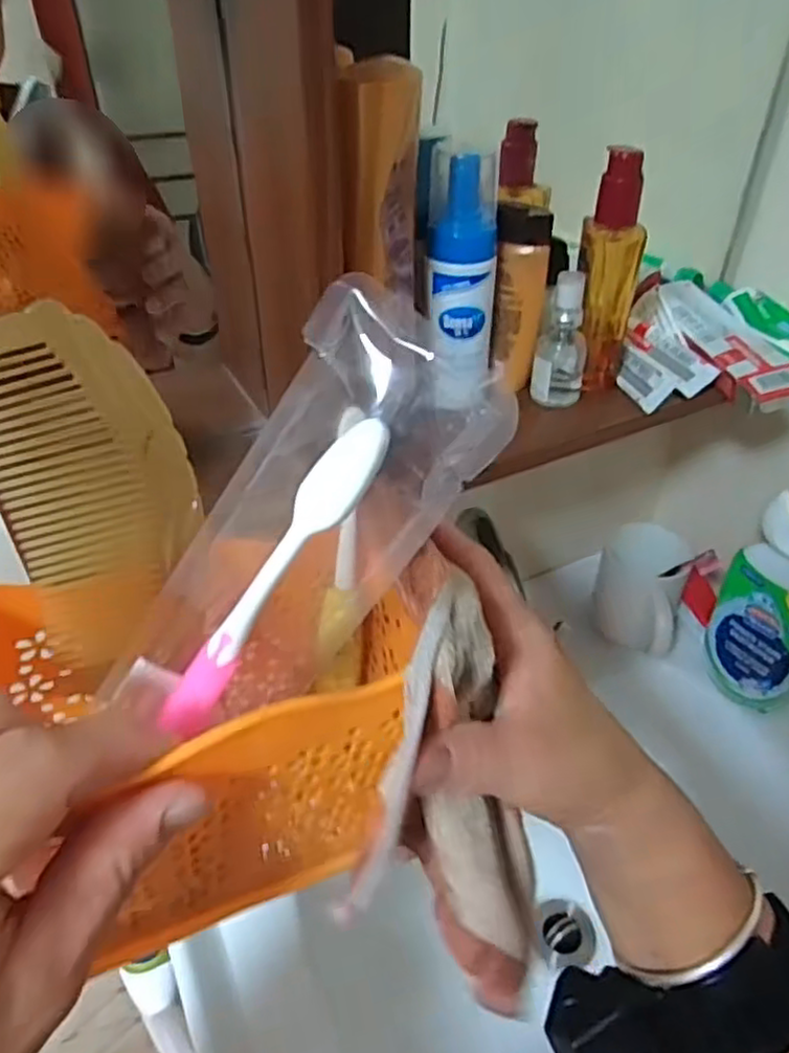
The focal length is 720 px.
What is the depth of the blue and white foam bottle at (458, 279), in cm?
44.9
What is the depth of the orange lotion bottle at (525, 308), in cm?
47.6
